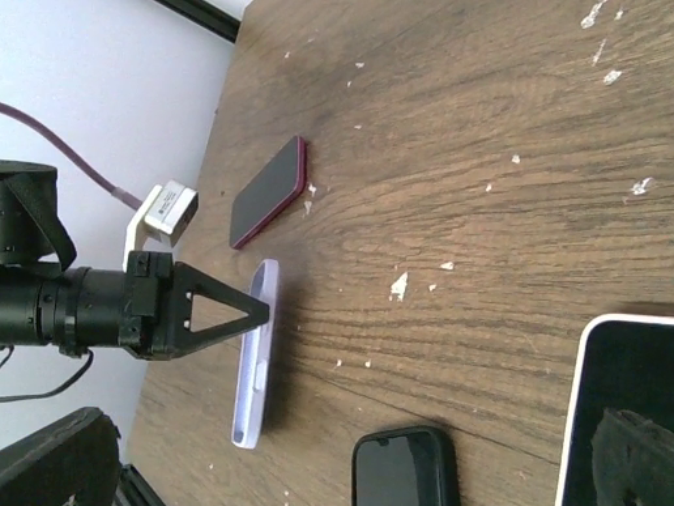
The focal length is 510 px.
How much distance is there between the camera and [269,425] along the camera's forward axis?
1.418ft

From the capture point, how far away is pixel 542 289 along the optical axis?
0.258m

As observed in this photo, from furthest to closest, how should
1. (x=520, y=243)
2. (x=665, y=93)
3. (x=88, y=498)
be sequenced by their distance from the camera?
(x=520, y=243), (x=665, y=93), (x=88, y=498)

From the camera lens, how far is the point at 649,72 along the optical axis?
0.243 meters

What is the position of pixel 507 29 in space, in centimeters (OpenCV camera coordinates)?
(11.2, -14.6, 33.0)

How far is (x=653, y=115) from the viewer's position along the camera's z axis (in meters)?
0.236

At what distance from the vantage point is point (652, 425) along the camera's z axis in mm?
82

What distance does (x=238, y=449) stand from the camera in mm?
464

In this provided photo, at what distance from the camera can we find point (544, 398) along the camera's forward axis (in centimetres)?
24.2

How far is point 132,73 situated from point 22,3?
16.0 cm

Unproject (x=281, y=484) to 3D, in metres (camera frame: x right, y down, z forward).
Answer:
(-0.043, 0.180, 0.395)

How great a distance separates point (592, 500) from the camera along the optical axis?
201 millimetres

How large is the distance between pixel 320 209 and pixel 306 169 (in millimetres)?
63

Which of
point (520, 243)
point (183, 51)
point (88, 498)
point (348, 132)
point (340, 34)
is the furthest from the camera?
point (183, 51)

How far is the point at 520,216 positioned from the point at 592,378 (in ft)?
0.331

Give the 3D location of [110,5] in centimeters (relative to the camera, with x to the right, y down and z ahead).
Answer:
(-34.3, -37.4, 77.4)

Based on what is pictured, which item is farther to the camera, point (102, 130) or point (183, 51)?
point (183, 51)

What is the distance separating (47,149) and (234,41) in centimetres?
35.6

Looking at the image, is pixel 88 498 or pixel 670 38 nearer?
pixel 88 498

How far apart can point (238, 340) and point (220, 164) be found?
11.70 inches

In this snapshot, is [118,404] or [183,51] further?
[183,51]

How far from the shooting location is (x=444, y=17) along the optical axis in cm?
38.9

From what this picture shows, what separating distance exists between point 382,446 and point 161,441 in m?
0.409
